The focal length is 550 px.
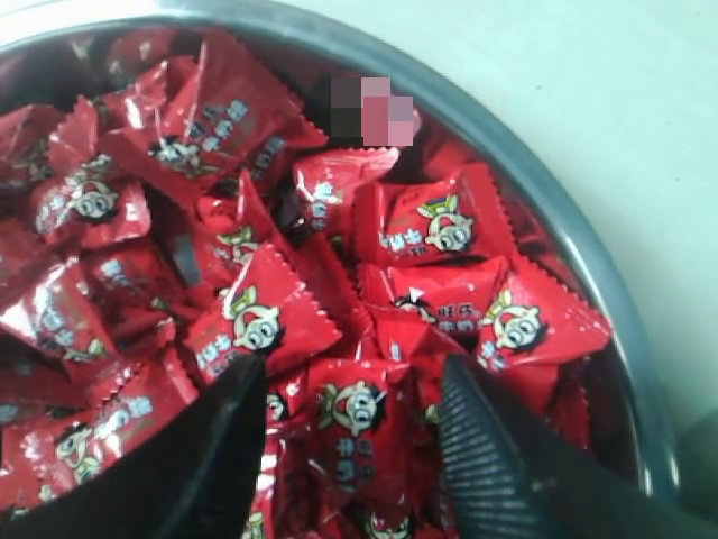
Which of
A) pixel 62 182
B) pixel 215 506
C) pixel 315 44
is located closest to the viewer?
pixel 215 506

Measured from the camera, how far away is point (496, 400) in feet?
0.312

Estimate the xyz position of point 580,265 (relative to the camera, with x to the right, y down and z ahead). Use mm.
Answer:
(49, 4, 121)

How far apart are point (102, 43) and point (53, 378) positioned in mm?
85

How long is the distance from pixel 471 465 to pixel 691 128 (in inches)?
4.64

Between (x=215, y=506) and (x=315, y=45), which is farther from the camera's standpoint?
(x=315, y=45)

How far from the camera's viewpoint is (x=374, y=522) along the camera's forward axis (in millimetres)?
150

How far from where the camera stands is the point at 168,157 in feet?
0.428

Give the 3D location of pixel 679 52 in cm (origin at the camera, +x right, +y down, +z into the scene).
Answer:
(9.0, -5.4, 15.5)

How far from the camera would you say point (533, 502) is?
0.067m

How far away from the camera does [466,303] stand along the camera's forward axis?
140 mm

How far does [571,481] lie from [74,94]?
0.482ft

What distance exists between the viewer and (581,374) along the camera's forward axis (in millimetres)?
133

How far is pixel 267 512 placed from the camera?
0.131 metres

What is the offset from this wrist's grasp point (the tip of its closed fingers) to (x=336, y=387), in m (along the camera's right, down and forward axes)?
(-0.005, 0.002, 0.010)

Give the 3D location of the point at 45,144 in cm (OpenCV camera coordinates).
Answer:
(-8.0, -2.6, 14.3)

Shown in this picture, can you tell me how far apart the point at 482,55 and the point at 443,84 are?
44 mm

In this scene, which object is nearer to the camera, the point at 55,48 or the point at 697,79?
the point at 55,48

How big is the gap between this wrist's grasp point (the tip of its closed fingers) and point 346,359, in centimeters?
1.9

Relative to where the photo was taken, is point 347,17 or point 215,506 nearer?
point 215,506

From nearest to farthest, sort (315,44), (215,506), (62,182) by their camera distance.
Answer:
(215,506)
(315,44)
(62,182)

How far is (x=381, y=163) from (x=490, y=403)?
0.071m

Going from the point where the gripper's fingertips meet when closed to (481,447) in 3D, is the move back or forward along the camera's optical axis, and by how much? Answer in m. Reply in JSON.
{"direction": "back", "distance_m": 0.030}

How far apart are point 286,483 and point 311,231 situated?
6.3cm

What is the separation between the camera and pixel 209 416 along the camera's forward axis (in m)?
0.088

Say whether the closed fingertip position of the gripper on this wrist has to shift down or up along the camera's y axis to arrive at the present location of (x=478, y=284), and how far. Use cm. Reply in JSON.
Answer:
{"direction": "up", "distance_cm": 2.2}

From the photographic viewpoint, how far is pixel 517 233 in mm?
133
